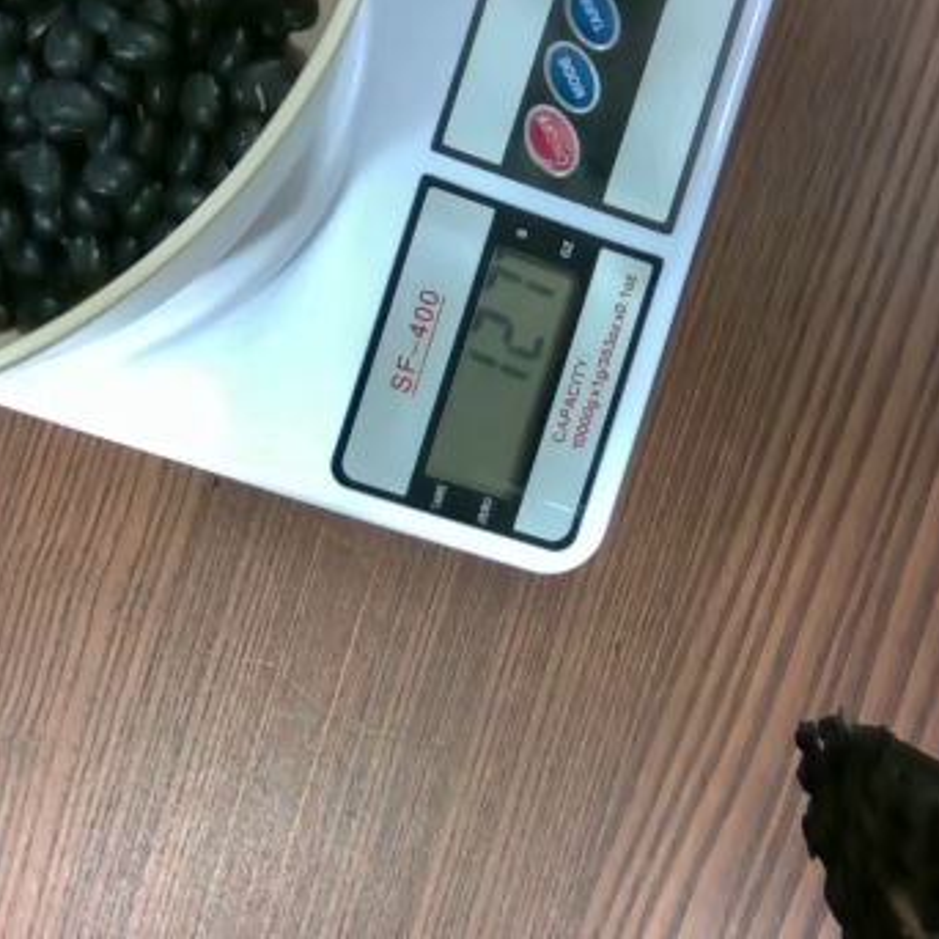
**Question:** is the display thinner than 3 centimeters across
(yes/no)
**Answer:** yes

**Question:** So how long's the display? Answer in a sentence.
**Answer:** The real-world length of the display comes to approximately 5.1 centimeters.

**Question:** What distance separates the scale from the camera? Answer in a sentence.
**Answer:** The camera depth at the scale is 18.9 centimeters.

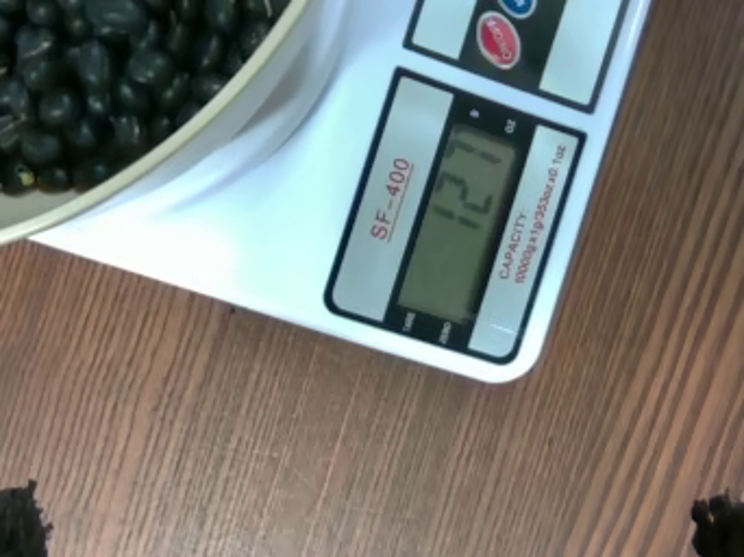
**Question:** What distance separates the scale from the camera? Answer in a sentence.
**Answer:** The camera depth at the scale is 18.9 centimeters.

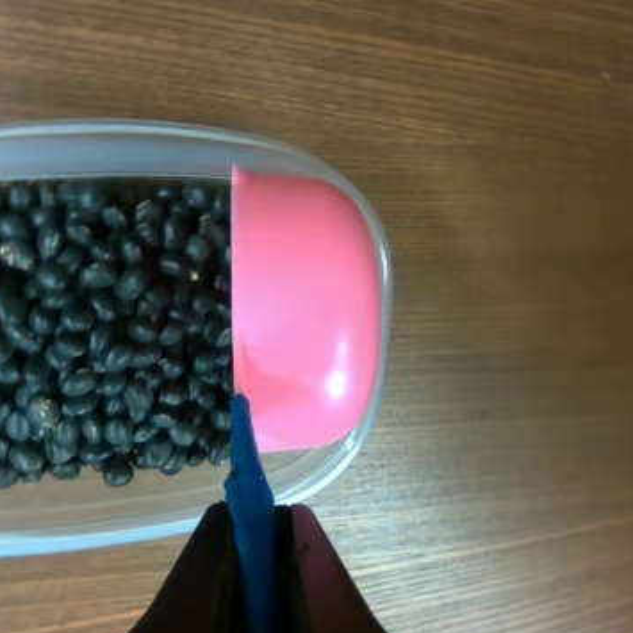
**Question:** What distance separates the pink scoop from the camera? Answer in a sentence.
**Answer:** The camera depth at the pink scoop is 12.7 centimeters.

